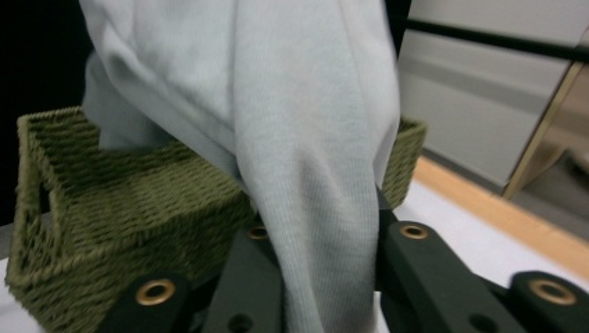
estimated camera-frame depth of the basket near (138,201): 387mm
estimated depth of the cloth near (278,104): 74mm
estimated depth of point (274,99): 74mm
